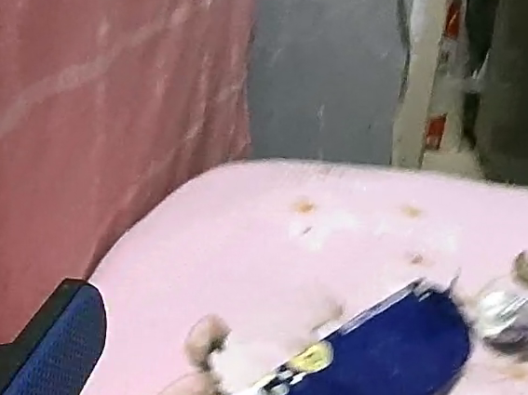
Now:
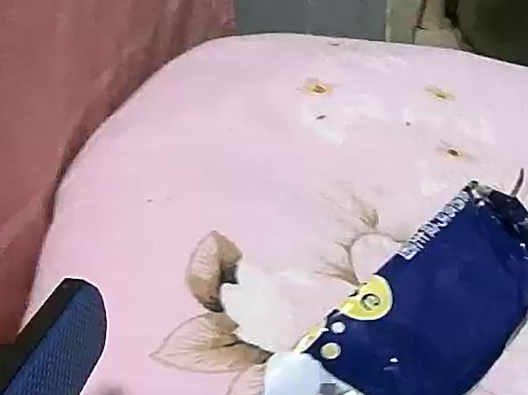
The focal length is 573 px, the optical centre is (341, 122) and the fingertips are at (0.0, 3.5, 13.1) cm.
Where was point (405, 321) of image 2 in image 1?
[344, 378]
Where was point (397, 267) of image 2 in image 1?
[339, 337]
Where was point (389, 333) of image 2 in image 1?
[329, 383]
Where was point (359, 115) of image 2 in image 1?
[338, 229]
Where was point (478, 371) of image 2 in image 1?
out of view
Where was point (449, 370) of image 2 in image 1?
out of view
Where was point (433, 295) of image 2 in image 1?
[369, 360]
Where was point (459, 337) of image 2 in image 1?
[389, 392]
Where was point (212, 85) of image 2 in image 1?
[217, 203]
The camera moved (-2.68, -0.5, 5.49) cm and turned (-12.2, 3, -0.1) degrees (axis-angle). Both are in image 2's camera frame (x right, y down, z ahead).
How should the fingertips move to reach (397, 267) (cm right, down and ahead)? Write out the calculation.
Same point in image 1: (339, 337)
Lens distortion: large, but it has little effect on this depth
Without the rotation = (339, 337) rotated by (12.2, -3, 0.1) degrees = (310, 206)
Parallax in x = 310 - 397 = -87 px
Pixels from centre = 310 - 341 = -31 px
Depth = (focal length * move right - pixels from centre * move ahead) / parallax = (573 * (-2.68) - (-31) * 5.49) / (-87) = (-1535.64 - (-170.19)) / (-87) = -1365.45 / (-87) = 15.7 cm
Right of the camera = (x - centre x) * depth / focal length = (397 - 341) * 15.7 / 573 = 1.5 cm
Down from the camera = (y - centre y) * depth / focal length = (267 - 122) * 15.7 / 573 = 4.0 cm
From the fingertips = (right, down, depth) - fingertips = (1.5, 4.0, 15.7) - (0.0, 3.5, 13.1) = (1.5, 0.5, 2.6) cm
Between the fingers? no
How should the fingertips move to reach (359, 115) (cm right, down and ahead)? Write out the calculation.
Same point in image 1: (338, 229)
Lens distortion: small
Without the rotation = (338, 229) rotated by (12.2, -3, 0.1) degrees = (308, 106)
Parallax in x = 308 - 359 = -51 px
Pixels from centre = 308 - 341 = -33 px
Depth = (focal length * move right - pixels from centre * move ahead) / parallax = (573 * (-2.68) - (-33) * 5.49) / (-51) = (-1535.64 - (-181.17)) / (-51) = -1354.47 / (-51) = 26.6 cm
Right of the camera = (x - centre x) * depth / focal length = (359 - 341) * 26.6 / 573 = 0.8 cm
Down from the camera = (y - centre y) * depth / focal length = (115 - 122) * 26.6 / 573 = -0.3 cm
From the fingertips = (right, down, depth) - fingertips = (0.8, -0.3, 26.6) - (0.0, 3.5, 13.1) = (0.8, -3.8, 13.5) cm
Between the fingers? no
